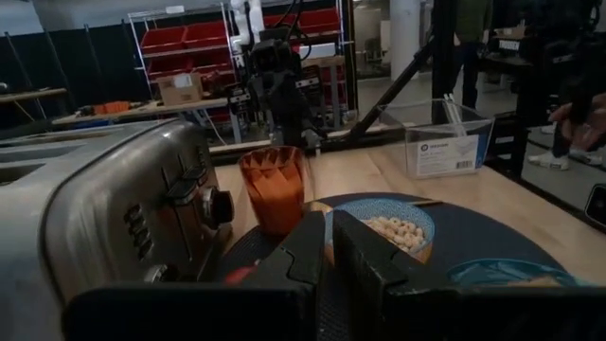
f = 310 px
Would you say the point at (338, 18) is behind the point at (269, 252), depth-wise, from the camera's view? Yes.
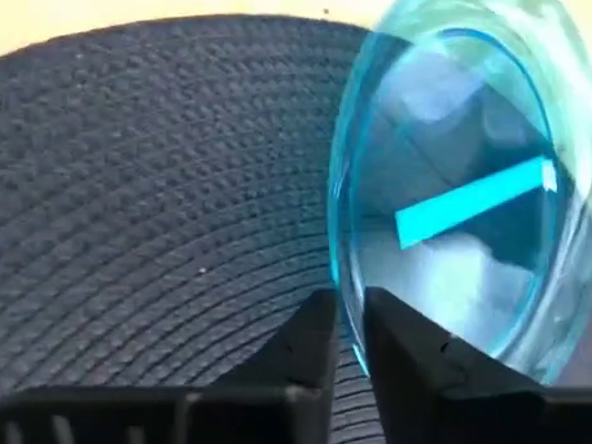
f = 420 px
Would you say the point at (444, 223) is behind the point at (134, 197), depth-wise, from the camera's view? Yes.
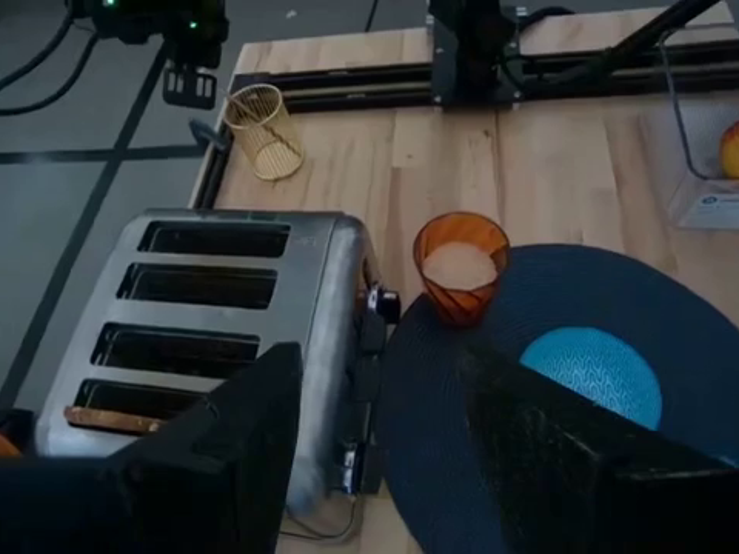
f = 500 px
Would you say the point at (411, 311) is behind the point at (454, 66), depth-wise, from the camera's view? No.
